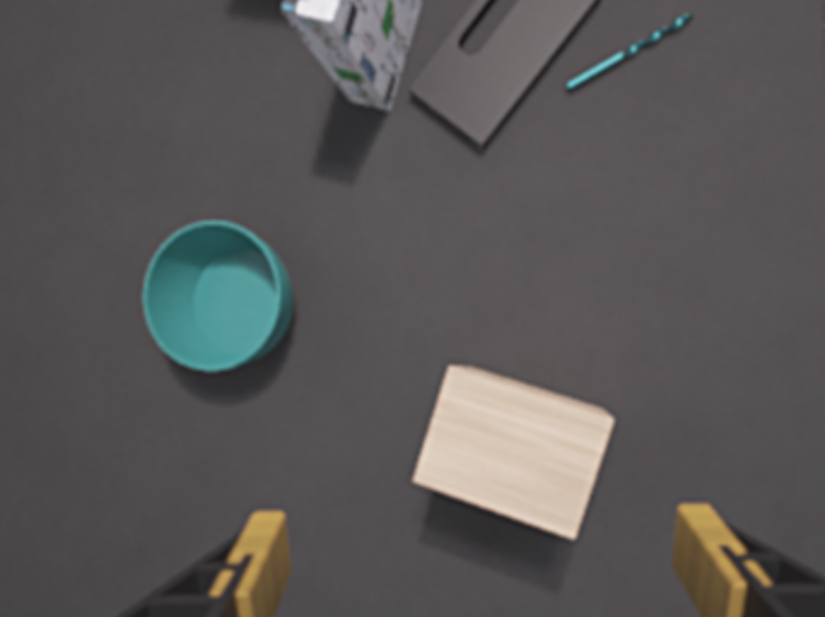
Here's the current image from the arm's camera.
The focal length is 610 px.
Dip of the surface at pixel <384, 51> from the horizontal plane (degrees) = 90
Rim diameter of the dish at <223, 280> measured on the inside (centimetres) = 8.7
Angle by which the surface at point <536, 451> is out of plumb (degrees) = 90
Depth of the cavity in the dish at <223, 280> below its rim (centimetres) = 3.8
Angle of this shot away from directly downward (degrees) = 15
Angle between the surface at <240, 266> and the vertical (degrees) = 90
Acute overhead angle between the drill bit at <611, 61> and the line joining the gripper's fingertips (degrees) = 26
